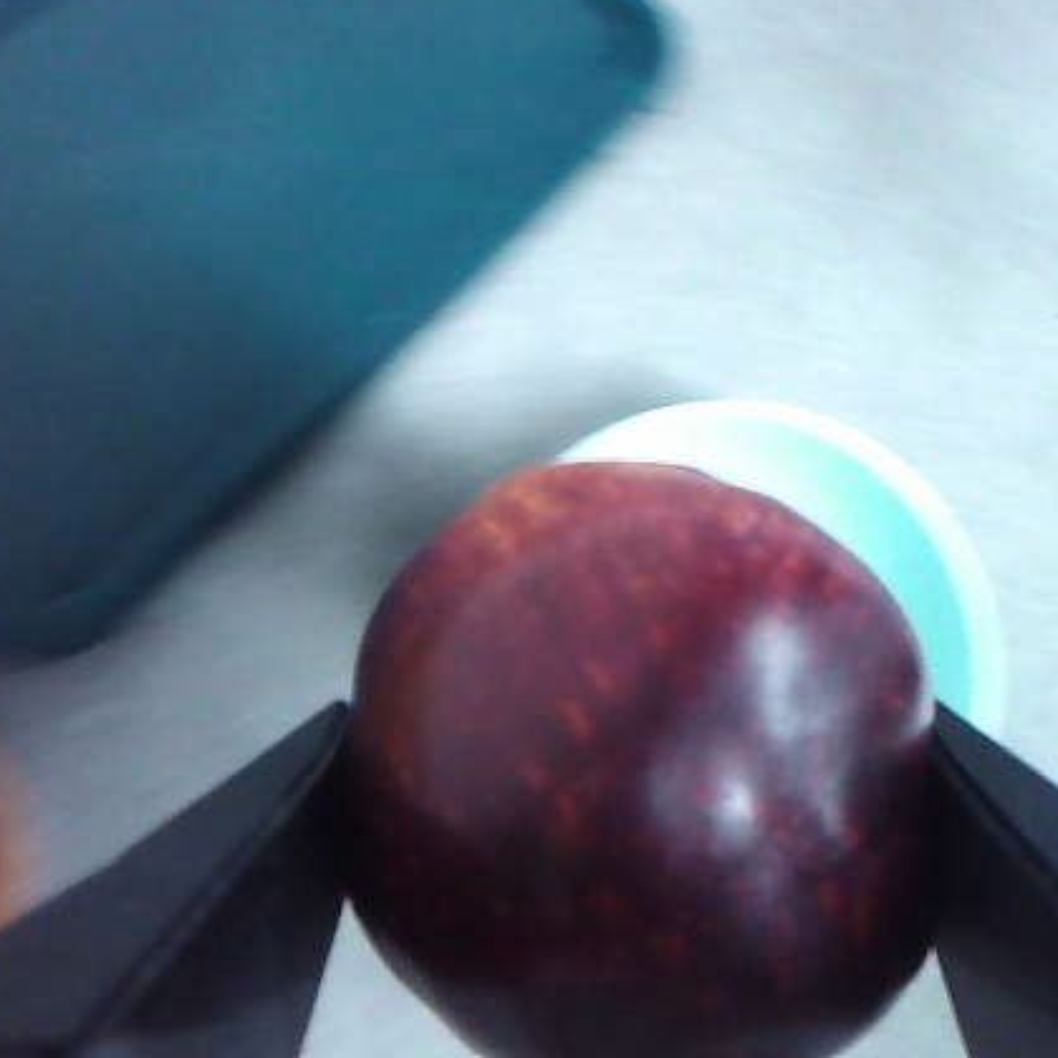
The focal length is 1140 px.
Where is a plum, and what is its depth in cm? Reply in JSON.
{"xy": [642, 768], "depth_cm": 9.0}
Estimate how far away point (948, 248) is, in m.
0.373
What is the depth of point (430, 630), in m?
0.100
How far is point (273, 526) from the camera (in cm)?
30.3
